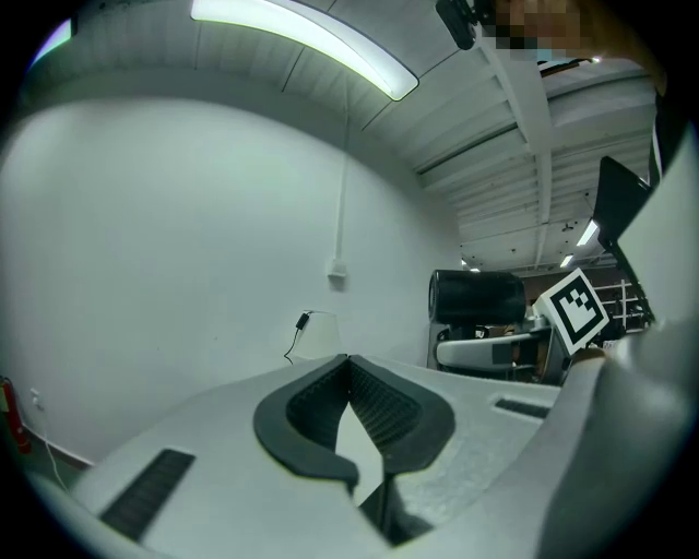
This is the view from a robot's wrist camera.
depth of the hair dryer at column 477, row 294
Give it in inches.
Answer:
6.4 inches
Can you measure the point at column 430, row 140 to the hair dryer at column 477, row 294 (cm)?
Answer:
176.8 centimeters
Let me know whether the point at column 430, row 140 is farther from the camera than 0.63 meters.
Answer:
yep
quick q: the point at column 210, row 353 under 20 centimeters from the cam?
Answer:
nope
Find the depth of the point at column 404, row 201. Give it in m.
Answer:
1.366 meters
